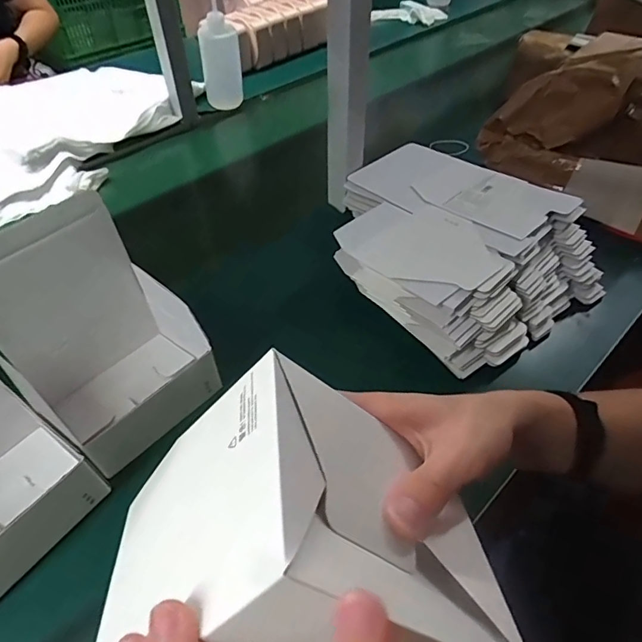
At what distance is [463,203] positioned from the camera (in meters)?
0.59

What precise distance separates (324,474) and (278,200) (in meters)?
0.88

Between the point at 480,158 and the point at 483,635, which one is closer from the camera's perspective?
the point at 483,635

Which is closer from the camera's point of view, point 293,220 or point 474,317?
point 474,317

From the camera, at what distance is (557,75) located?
67.6cm

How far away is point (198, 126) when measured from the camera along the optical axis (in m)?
0.98

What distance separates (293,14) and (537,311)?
99.0 cm

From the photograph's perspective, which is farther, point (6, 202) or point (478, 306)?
point (6, 202)

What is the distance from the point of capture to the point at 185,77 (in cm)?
91.8

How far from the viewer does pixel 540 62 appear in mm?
907

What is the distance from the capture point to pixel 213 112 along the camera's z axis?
39.44 inches

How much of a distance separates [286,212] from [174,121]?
11.32 inches

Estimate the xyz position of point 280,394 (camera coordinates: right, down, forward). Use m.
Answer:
(-0.018, 0.033, 0.212)

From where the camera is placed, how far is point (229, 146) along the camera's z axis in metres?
1.06

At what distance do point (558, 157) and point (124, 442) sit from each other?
2.324 ft

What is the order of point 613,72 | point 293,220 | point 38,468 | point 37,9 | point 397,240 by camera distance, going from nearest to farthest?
point 38,468 → point 397,240 → point 613,72 → point 293,220 → point 37,9

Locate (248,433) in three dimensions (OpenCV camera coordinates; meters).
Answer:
(-0.031, 0.048, 0.200)

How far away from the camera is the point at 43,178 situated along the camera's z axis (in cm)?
77.8

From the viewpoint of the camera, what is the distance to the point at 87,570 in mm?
413

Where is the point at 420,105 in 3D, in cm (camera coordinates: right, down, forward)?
(23.4, -50.6, 110.0)

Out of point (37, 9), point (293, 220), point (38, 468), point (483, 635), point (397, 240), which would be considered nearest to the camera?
point (483, 635)

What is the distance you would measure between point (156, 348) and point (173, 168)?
1.833ft

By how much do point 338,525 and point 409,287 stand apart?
342mm
